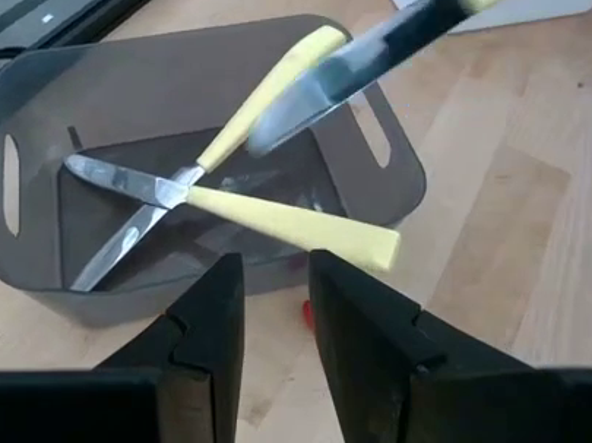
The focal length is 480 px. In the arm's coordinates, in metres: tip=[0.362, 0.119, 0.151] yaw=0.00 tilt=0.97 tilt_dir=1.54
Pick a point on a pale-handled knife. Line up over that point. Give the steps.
Pale-handled knife: pixel (363, 243)
Where the gripper would land: (233, 404)
Gap right in the image ≈ 0.051 m
Gap up in the image ≈ 0.049 m
Image right, in the arm's axes = (cos(yaw), sin(yaw)) = (cos(0.00), sin(0.00)) = (1.000, 0.000)
Image up, in the arm's axes = (-sin(yaw), cos(yaw)) = (0.000, 1.000)
Move = gap right × image right + gap up × image up = 0.051 × (1.000, 0.000) + 0.049 × (0.000, 1.000) = (0.051, 0.049) m
New position = tip + move = (0.362, 0.119) + (0.051, 0.049) = (0.413, 0.168) m
Distance to move = √(0.051² + 0.049²) = 0.071 m
Lined up to begin with (within 0.02 m)? 0.071 ≥ 0.02, so no
